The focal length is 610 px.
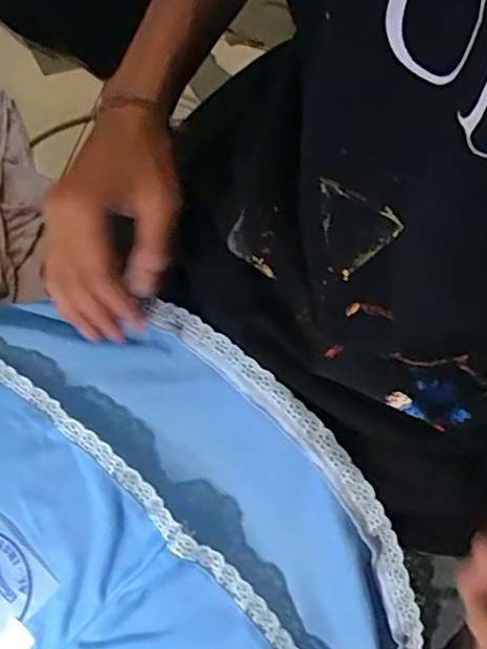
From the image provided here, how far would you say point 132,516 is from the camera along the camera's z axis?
15.47 inches

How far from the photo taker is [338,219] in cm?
32.0

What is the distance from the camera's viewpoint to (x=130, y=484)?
400 mm

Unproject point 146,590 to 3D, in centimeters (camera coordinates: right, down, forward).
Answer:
(-6.2, 17.1, 38.0)

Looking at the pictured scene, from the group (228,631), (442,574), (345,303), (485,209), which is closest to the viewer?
(485,209)

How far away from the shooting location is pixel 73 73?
47.50 inches

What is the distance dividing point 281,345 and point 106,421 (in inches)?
5.60

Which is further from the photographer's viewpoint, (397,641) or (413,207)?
(397,641)

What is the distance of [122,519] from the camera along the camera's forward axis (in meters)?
0.392

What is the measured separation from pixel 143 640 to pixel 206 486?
0.341 ft

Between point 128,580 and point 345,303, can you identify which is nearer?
point 345,303

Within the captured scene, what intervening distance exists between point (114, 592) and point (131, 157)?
10.73 inches

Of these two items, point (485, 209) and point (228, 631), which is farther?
point (228, 631)

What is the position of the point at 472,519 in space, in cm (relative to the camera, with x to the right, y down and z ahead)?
(14.6, 12.5, 39.0)

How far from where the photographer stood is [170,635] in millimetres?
376

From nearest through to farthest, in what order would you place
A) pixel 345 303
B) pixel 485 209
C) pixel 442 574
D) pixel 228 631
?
pixel 485 209 → pixel 345 303 → pixel 228 631 → pixel 442 574

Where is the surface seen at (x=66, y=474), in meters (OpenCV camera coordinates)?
(-0.120, 0.102, 0.402)

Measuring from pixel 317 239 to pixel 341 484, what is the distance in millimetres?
154

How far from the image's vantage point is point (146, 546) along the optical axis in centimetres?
38.6

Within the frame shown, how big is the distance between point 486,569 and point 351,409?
113 mm

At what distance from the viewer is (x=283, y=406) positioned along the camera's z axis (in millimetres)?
384

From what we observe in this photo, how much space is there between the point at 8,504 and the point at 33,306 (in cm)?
14.8

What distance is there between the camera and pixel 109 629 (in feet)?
1.227
